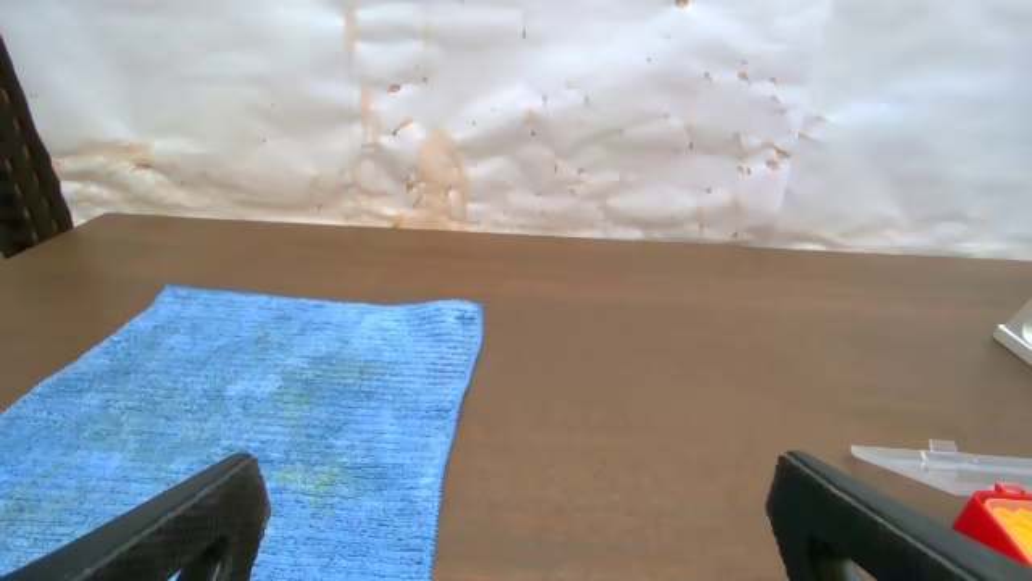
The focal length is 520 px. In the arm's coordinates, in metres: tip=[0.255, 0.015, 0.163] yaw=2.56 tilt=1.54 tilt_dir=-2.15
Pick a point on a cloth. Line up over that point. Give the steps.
Cloth: pixel (244, 410)
Going straight down, the gripper lands: below the image
Offset right in the image ≈ -0.179 m
Offset up in the image ≈ 0.184 m
Image right, in the arm's axes = (cos(yaw), sin(yaw)) = (cos(2.56), sin(2.56)) = (-0.836, 0.549)
Image up, in the arm's axes = (-sin(yaw), cos(yaw)) = (-0.549, -0.836)
Move = offset right × image right + offset up × image up = -0.179 × (-0.836, 0.549) + 0.184 × (-0.549, -0.836) = (0.049, -0.252) m
New position = tip + move = (0.255, 0.015) + (0.049, -0.252) = (0.304, -0.237) m
Distance to move = √(0.049² + (-0.252)²) = 0.257 m
Lined up before the move (within 0.02 m)? 0.257 ≥ 0.02, so no
